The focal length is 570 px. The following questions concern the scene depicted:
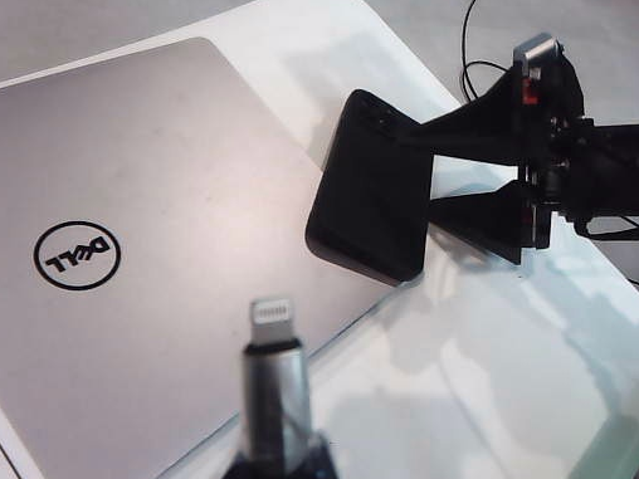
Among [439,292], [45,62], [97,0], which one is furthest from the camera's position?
[97,0]

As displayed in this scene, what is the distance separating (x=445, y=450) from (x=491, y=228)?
153 mm

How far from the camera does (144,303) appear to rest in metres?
0.298

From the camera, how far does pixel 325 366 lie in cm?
33.7

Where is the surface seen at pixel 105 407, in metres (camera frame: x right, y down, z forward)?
(-0.098, 0.077, 0.267)

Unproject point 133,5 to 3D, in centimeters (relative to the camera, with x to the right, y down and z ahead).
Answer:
(-44.8, -56.7, 139.6)

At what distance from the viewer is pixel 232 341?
1.000ft

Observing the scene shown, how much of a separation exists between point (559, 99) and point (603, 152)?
0.045 meters

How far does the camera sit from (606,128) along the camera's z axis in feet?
1.107

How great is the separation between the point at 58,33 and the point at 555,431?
129.3cm

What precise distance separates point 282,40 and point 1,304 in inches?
11.86

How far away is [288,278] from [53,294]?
0.403ft

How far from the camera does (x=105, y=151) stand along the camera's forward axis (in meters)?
0.335

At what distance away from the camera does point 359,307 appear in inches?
13.55

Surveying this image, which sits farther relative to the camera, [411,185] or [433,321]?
[411,185]

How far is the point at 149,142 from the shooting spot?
349mm

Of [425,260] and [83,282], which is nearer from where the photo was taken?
[83,282]

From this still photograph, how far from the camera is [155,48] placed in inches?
15.33

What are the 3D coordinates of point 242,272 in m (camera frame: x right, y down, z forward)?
(-0.044, 0.019, 0.328)

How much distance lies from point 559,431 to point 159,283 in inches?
10.63

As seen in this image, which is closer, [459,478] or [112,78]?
[459,478]

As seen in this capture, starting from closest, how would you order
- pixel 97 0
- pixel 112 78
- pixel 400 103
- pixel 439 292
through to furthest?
pixel 112 78 → pixel 439 292 → pixel 400 103 → pixel 97 0

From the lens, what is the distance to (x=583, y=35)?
2187 millimetres
